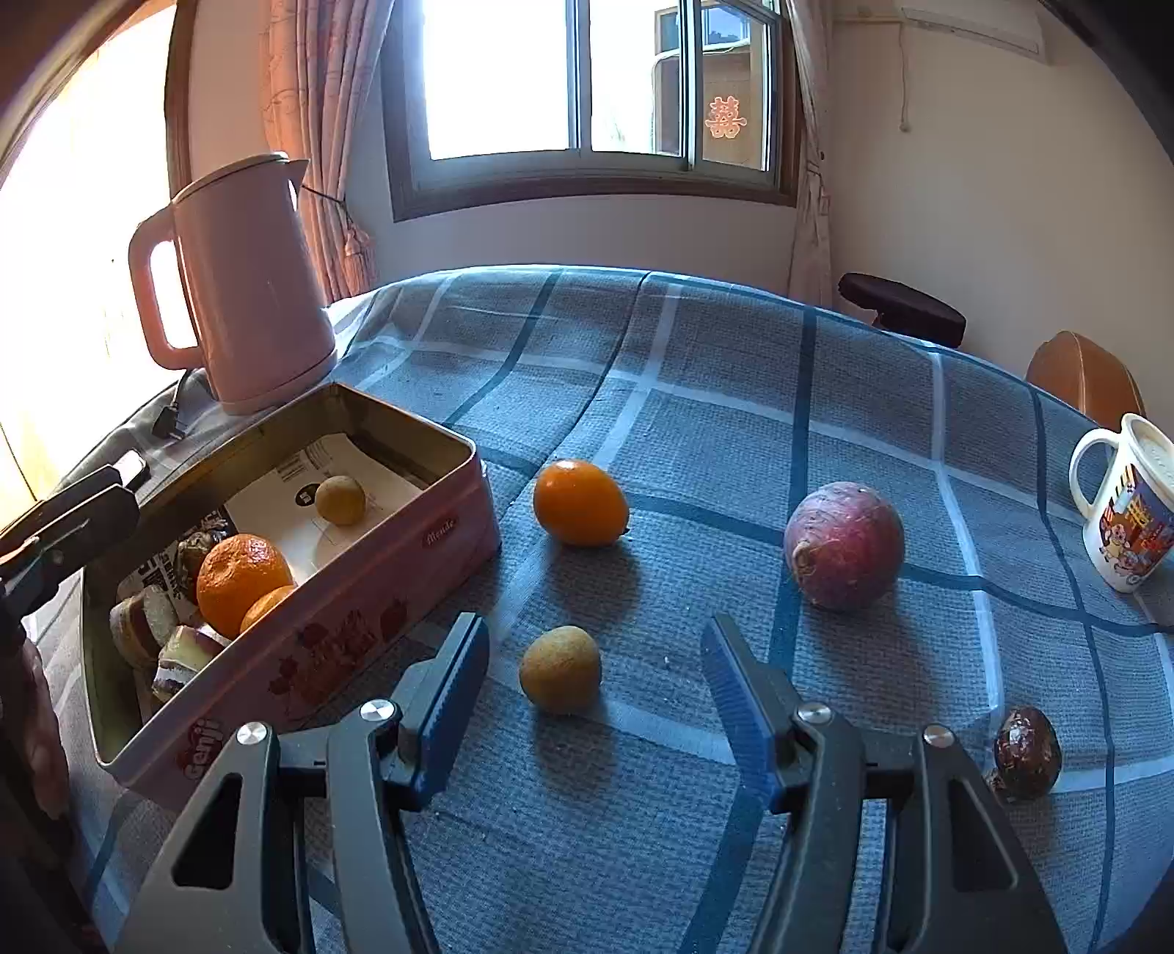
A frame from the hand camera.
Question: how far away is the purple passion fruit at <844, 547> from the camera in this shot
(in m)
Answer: About 0.143 meters.

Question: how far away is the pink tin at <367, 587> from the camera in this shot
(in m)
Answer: About 0.141 meters.

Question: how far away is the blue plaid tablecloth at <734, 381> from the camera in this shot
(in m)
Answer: About 0.284 meters.

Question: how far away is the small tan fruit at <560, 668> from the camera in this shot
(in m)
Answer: About 0.131 meters.

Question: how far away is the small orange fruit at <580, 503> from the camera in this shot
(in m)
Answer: About 0.183 meters.

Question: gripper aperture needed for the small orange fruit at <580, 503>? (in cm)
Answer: About 4.0 centimeters.

